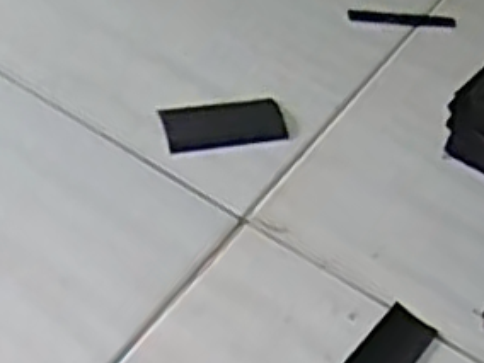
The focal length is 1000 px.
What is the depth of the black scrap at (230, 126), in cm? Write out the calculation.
Endpoints: (164, 132), (285, 119)
Actual span ≈ 9.9 cm
Apparent span = sqrt((285 - 164)^2 + (132 - 119)^2) = 122 px
Depth = focal length * actual span / apparent span = 1000 * 9.9 / 122 = 81.1 cm
